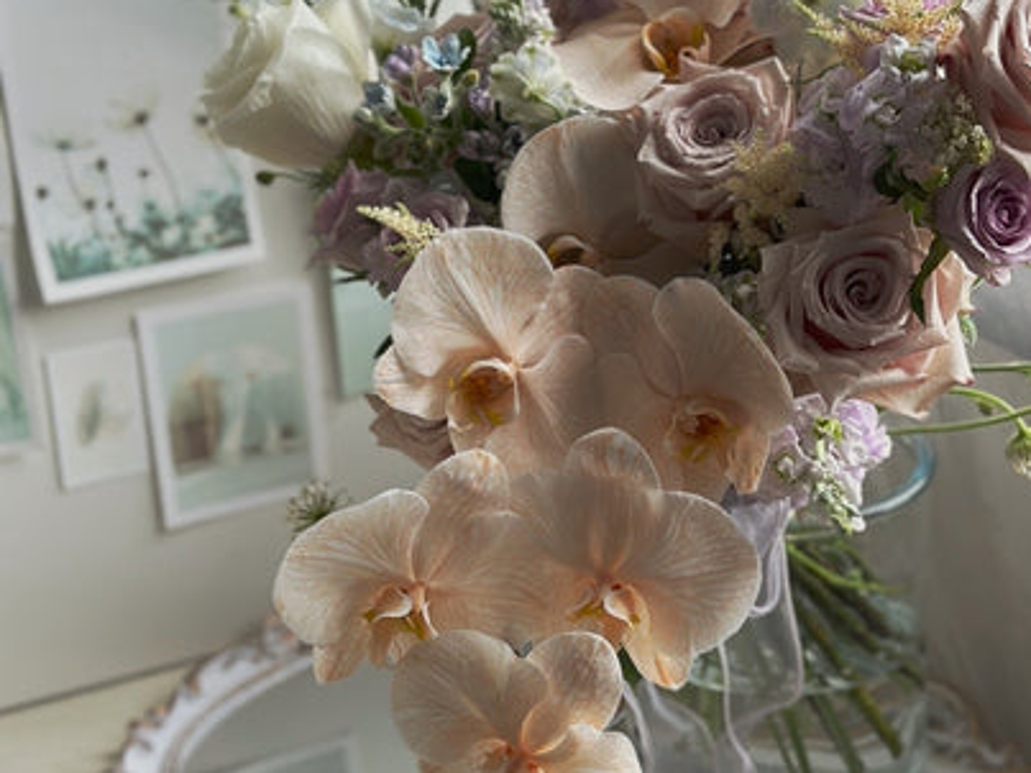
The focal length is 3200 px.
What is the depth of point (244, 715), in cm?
162.3
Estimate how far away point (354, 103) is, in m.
1.235
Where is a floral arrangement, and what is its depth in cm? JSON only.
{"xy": [656, 257], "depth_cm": 118.4}
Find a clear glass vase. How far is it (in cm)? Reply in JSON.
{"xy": [804, 758], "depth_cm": 138.0}
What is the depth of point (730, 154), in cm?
114.8
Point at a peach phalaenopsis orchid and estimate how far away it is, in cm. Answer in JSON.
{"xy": [625, 559], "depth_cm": 110.9}
